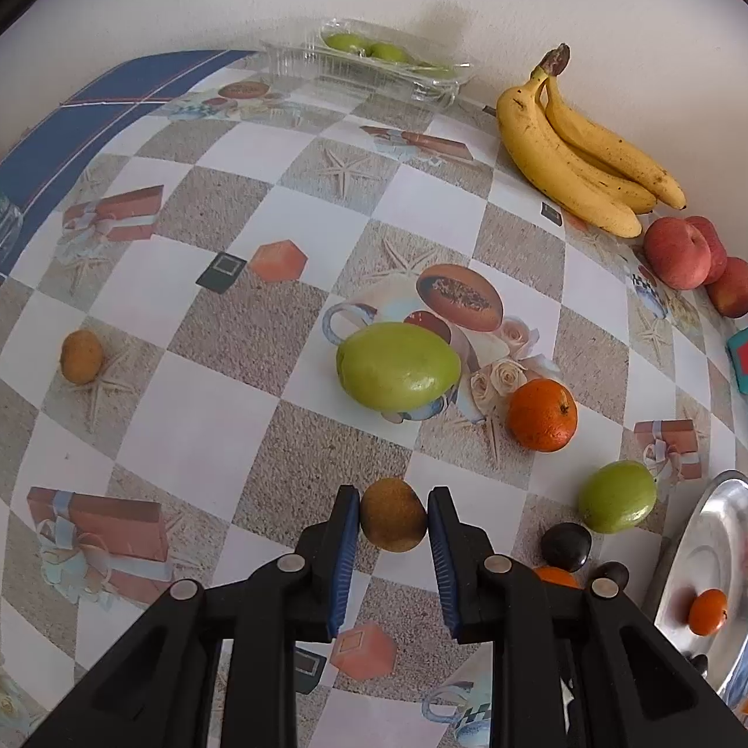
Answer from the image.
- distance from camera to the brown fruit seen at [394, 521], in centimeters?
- About 11.2 cm.
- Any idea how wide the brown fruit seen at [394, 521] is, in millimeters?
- Close to 22 mm.
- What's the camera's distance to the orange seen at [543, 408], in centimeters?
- 15.7 cm from the camera.
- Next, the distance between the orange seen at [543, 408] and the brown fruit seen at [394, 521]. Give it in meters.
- It comes to 0.091 m.
